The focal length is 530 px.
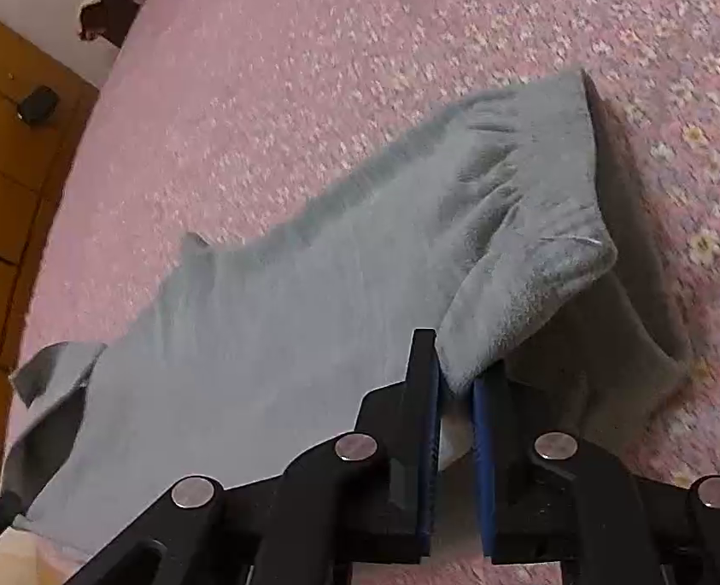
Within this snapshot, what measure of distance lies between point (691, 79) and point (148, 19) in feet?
4.56

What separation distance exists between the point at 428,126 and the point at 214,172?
0.777 feet

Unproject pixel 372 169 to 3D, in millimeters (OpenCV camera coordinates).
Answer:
(6, -58, 247)

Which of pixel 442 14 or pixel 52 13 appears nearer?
pixel 442 14

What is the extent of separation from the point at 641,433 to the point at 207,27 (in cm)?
71.3

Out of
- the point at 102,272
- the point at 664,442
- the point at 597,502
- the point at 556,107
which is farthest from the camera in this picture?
the point at 102,272

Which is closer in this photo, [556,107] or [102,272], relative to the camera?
[556,107]

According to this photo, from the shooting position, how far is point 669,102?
0.538 feet

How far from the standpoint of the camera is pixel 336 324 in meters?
0.23

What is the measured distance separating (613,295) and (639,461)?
5.4 cm

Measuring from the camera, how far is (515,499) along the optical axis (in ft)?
0.24

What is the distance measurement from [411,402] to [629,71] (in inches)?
6.67

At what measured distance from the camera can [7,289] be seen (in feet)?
6.06

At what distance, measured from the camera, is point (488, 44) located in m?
0.24

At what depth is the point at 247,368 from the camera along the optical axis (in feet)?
0.88

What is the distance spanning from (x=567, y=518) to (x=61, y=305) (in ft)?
2.44

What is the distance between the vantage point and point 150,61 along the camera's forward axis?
2.831 feet

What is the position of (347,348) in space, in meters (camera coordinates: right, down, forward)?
(-0.006, 0.024, 0.220)

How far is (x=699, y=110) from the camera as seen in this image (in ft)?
0.51

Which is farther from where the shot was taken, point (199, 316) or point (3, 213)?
point (3, 213)

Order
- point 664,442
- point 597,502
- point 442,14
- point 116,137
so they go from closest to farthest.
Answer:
point 597,502
point 664,442
point 442,14
point 116,137

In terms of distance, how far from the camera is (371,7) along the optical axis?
0.34 metres

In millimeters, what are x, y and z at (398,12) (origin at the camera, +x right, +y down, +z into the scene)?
(21, -185, 314)
